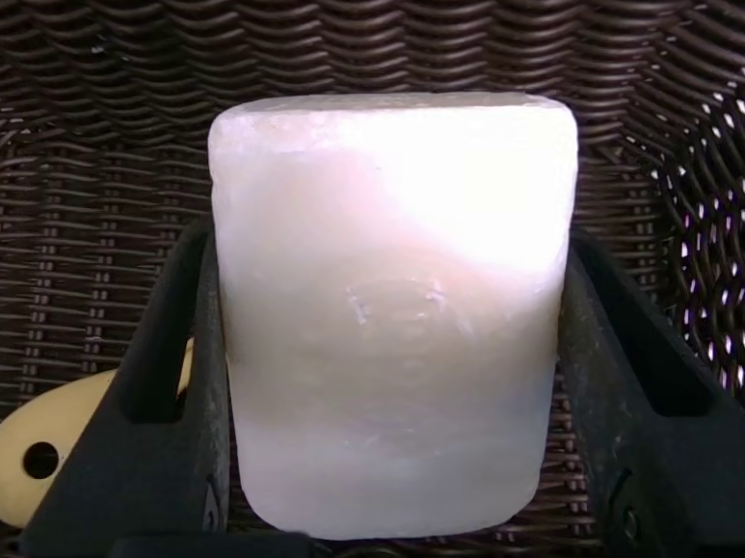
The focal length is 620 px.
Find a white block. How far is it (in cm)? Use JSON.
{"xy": [393, 196], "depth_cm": 13.5}
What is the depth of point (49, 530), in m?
0.089
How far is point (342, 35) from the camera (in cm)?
16.1
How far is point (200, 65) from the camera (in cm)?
17.5
